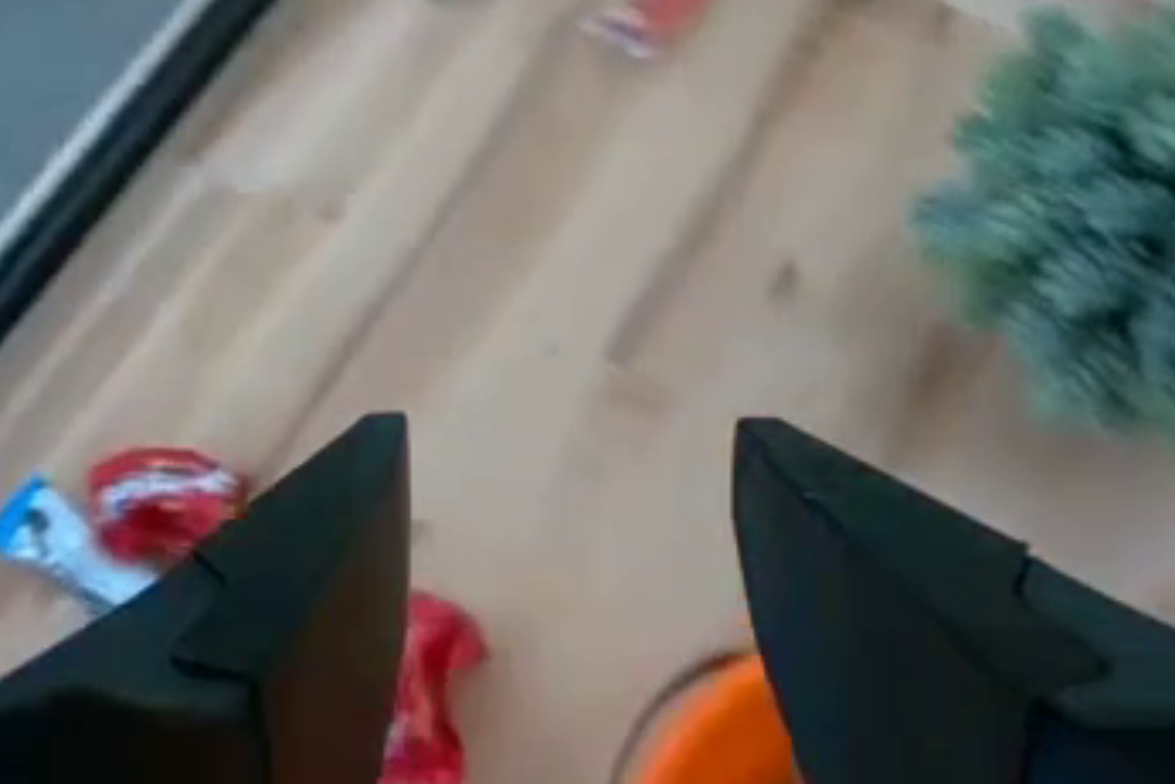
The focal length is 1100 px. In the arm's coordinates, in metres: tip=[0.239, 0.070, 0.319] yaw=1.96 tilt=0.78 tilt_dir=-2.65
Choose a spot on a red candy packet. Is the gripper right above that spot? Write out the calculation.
Red candy packet: at (422, 751)
Where the gripper would land: (598, 686)
Gap right in the picture ~ -0.062 m
Gap up in the picture ~ -0.023 m
Picture right, in the arm's axes = (cos(yaw), sin(yaw)) = (cos(1.96), sin(1.96)) = (-0.379, 0.925)
Picture up, in the arm's axes = (-sin(yaw), cos(yaw)) = (-0.925, -0.379)
Move = gap right * picture right + gap up * picture up = -0.062 * (-0.379, 0.925) + (-0.023) * (-0.925, -0.379) = (0.045, -0.049) m
New position = tip + move = (0.239, 0.070) + (0.045, -0.049) = (0.284, 0.021) m
Length of the move = sqrt(0.045**2 + (-0.049)**2) = 0.067 m
Lined up (within 0.02 m)? 0.067 >= 0.02, so no
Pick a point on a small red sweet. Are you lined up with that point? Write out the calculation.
Small red sweet: at (168, 497)
Where the gripper would land: (598, 686)
Gap right in the picture ~ -0.160 m
Gap up in the picture ~ 0.068 m
Picture right, in the arm's axes = (cos(yaw), sin(yaw)) = (cos(1.96), sin(1.96)) = (-0.379, 0.925)
Picture up, in the arm's axes = (-sin(yaw), cos(yaw)) = (-0.925, -0.379)
Move = gap right * picture right + gap up * picture up = -0.160 * (-0.379, 0.925) + 0.068 * (-0.925, -0.379) = (-0.002, -0.174) m
New position = tip + move = (0.239, 0.070) + (-0.002, -0.174) = (0.237, -0.104) m
Length of the move = sqrt((-0.002)**2 + (-0.174)**2) = 0.174 m
Lined up (within 0.02 m)? 0.174 >= 0.02, so no
